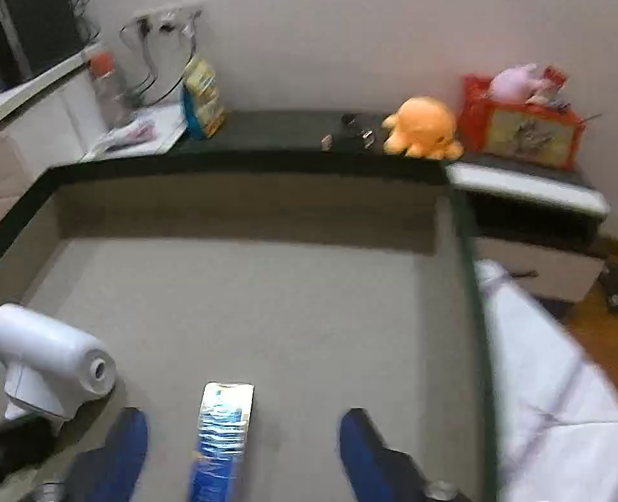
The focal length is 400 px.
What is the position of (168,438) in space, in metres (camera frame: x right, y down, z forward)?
(-0.060, 0.081, 0.149)

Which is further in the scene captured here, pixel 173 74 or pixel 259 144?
pixel 173 74

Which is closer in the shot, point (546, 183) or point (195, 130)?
point (546, 183)

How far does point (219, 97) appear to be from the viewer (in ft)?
3.882

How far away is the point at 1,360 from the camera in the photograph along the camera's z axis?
0.130 m

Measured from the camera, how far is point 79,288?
22.1 centimetres

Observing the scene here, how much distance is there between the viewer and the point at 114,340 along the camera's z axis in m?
0.190

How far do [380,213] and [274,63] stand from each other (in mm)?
1025

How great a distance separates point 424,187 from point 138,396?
19.0 cm

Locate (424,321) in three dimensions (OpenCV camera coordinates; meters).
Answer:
(0.059, 0.034, 0.194)

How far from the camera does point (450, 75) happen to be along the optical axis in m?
1.042

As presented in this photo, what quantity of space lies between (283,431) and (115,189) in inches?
7.71

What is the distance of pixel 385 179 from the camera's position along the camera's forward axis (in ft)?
0.740

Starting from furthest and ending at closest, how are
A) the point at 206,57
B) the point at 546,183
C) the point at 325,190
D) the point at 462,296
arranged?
1. the point at 206,57
2. the point at 546,183
3. the point at 325,190
4. the point at 462,296

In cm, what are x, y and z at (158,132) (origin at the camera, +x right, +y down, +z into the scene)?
(-41.0, -35.2, 103.6)

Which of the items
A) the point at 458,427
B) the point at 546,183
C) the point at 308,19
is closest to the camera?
the point at 458,427

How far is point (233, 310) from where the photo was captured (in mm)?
204

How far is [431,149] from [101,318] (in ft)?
2.856

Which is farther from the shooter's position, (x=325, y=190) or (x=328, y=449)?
(x=325, y=190)

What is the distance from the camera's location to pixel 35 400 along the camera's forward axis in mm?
127

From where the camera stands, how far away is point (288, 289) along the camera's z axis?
21.4 centimetres

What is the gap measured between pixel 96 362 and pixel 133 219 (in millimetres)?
132

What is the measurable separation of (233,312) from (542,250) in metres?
0.972
